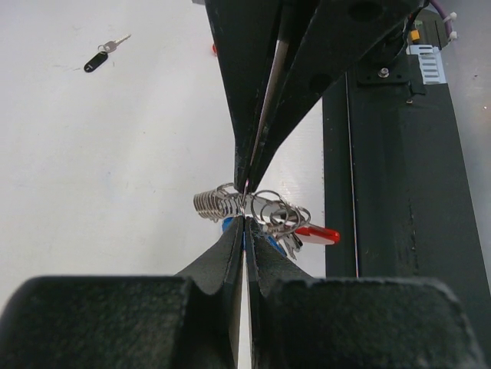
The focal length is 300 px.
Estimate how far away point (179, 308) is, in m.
0.03
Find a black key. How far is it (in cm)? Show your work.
Location: (93, 64)
Endpoints: (85, 71), (106, 52)
Apparent span = √((106 − 85)² + (71 − 52)²) = 28 px
Actual span ≈ 4.9 cm
Distance from the camera = focal length × actual span / apparent span = 300 × 4.9 / 28 = 52.5 cm
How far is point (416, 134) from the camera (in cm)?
38.6
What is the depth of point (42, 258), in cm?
39.3
